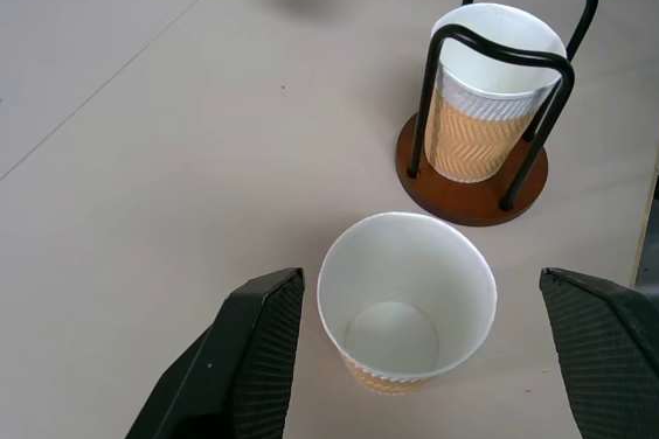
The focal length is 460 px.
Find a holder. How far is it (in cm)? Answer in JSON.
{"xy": [488, 202], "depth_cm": 30.3}
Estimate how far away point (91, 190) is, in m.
0.310
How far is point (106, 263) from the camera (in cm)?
28.6
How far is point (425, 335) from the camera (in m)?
0.268
